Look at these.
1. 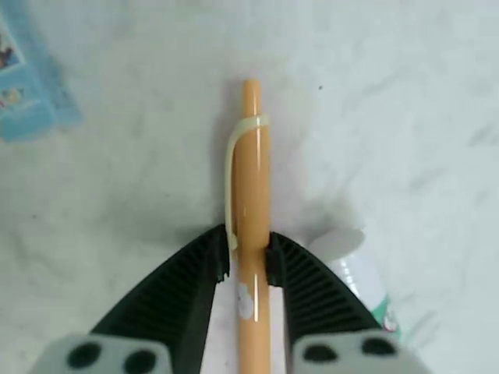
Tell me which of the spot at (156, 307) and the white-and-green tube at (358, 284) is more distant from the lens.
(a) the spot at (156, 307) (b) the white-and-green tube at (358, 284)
b
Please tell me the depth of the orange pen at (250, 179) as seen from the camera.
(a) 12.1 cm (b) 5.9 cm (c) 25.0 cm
a
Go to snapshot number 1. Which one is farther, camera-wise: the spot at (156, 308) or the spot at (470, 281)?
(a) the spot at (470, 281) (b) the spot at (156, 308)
a
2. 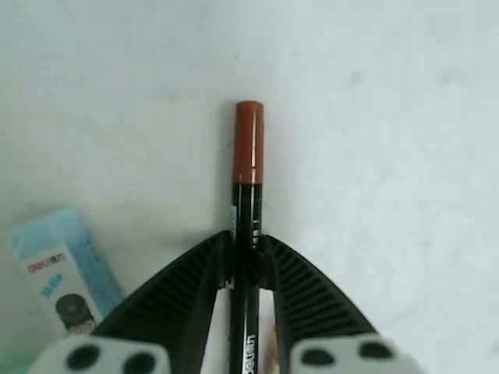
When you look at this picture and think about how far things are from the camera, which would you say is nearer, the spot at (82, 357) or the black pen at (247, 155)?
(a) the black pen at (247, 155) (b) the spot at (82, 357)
b
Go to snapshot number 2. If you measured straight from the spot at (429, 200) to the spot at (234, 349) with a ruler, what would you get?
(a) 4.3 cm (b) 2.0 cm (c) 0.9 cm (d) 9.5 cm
d
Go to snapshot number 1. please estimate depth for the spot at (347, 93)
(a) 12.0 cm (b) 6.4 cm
a
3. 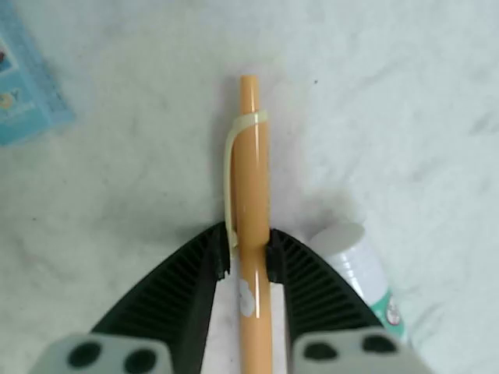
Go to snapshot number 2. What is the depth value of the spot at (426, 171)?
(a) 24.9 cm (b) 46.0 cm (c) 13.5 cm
c
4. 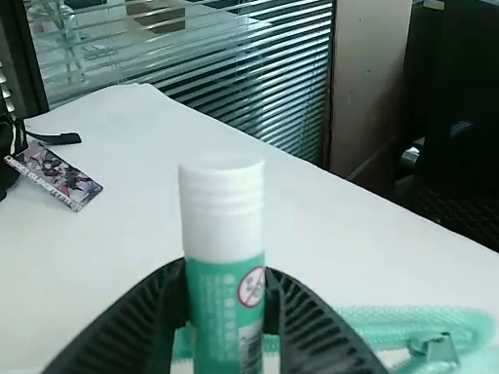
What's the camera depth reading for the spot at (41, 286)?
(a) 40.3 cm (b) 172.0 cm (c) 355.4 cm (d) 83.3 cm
a
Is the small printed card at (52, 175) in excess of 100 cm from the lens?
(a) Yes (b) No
b
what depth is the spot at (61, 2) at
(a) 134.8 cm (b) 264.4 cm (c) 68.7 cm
c
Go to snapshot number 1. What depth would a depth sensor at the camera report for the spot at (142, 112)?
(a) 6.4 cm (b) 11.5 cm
b
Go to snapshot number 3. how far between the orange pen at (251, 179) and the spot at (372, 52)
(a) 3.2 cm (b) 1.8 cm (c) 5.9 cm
c
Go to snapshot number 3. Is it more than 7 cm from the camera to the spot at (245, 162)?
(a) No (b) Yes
b
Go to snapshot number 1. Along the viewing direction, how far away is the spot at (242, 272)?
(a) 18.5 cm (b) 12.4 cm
b
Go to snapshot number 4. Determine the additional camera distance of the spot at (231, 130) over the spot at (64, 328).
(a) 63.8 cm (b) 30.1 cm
b
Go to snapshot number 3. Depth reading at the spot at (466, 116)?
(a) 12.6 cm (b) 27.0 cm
a
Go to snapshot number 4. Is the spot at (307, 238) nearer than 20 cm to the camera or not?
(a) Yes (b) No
b
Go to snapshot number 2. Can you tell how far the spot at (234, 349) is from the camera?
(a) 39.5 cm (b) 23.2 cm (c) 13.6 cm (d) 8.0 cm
c
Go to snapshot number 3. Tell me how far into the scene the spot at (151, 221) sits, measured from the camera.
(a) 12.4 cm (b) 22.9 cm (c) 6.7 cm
a
